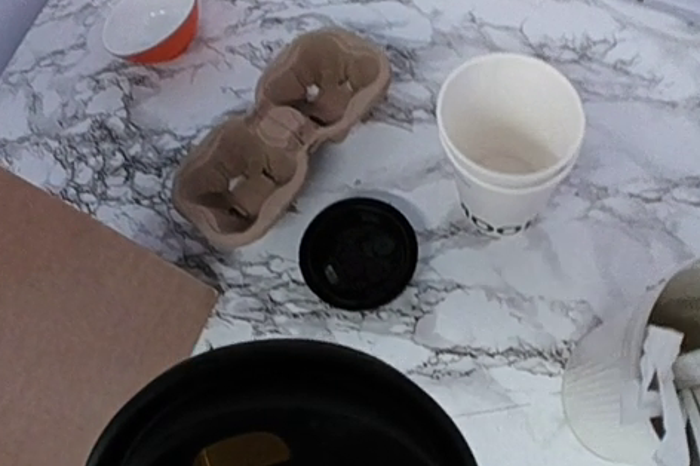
The range from the camera to the black lid at column 358, row 247 is 39.8 cm.
From the image, the width of the black lid at column 358, row 247 is estimated at 8.9 cm.
Looking through the camera, the small bowl at column 150, row 25 is about 53.4 cm away.
